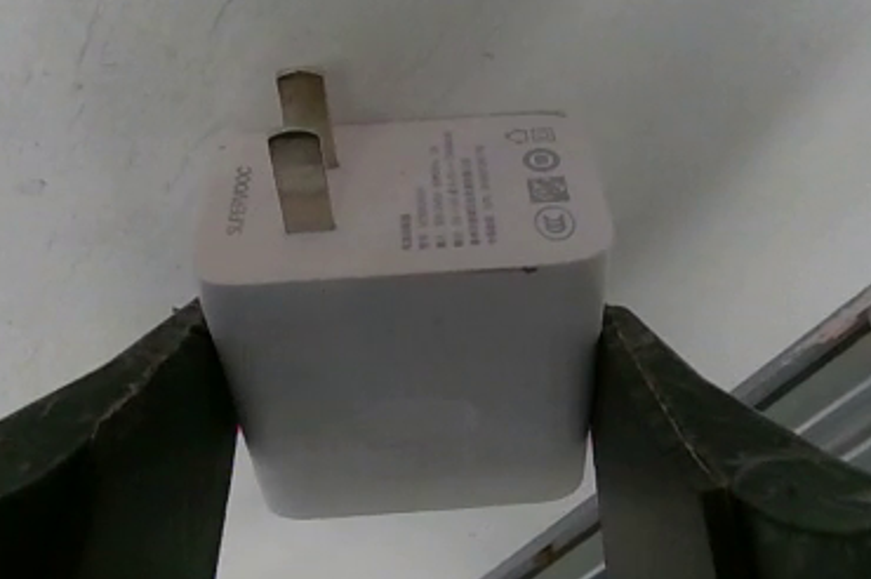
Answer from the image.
To pick up the plug at [401, 307], how wide is it across? -> 0.052 m
